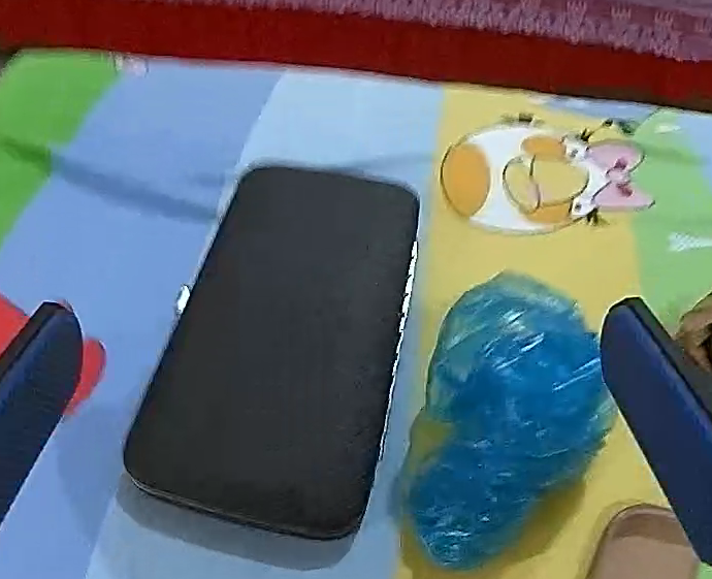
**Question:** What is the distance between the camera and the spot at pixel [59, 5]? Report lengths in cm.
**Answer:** about 102.8 centimetres

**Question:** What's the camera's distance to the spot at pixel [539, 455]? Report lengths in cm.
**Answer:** about 18.2 centimetres

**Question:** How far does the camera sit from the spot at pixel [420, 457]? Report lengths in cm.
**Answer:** about 21.6 centimetres

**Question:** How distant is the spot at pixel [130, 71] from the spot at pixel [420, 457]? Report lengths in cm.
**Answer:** about 27.6 centimetres

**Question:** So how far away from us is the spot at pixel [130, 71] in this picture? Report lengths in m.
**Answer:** about 0.348 metres

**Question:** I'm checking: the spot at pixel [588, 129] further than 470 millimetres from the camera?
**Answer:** no

